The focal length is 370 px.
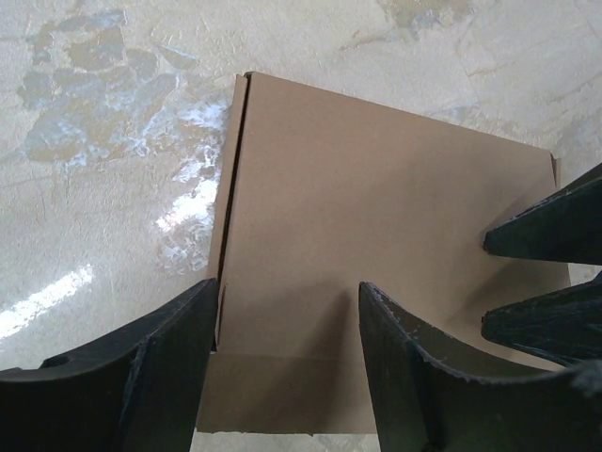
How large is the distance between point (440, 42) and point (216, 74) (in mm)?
156

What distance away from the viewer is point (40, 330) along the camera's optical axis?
17.0cm

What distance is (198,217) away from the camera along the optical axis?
19.5 cm

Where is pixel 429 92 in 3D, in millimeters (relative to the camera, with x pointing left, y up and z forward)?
(-82, 91, 245)

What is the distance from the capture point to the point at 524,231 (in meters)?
0.178

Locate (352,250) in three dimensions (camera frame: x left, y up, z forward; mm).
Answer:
(-21, -10, 169)

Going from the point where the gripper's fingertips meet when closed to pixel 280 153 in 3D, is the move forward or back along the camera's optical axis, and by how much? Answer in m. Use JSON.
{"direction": "forward", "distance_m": 0.023}

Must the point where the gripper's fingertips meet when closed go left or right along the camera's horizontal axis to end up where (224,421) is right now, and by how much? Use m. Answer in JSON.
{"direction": "left", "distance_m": 0.023}

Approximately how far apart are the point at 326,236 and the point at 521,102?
0.204 meters

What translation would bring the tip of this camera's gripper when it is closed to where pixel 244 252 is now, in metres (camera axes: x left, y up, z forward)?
(0.018, 0.014, 0.006)

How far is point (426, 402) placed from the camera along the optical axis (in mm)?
70

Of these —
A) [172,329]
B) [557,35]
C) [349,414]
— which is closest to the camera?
[172,329]

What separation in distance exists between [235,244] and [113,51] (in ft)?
0.422

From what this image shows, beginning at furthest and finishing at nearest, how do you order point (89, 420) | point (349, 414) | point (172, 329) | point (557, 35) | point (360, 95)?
1. point (557, 35)
2. point (360, 95)
3. point (349, 414)
4. point (172, 329)
5. point (89, 420)

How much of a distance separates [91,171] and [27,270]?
0.055 m

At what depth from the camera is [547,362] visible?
17.8cm

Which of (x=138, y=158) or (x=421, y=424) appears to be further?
(x=138, y=158)

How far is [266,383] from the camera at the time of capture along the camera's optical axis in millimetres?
144

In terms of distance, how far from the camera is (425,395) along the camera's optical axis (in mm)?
70

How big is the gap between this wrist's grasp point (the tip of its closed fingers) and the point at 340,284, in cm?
2.7

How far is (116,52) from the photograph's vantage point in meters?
0.191

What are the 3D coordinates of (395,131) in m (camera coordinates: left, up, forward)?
(-0.047, 0.052, 0.195)

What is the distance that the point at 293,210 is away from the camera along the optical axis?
0.543 feet

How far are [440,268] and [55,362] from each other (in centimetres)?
16.0

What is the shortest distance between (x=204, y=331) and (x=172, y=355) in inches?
1.25

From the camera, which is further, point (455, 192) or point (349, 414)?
point (455, 192)

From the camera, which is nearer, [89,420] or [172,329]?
[89,420]
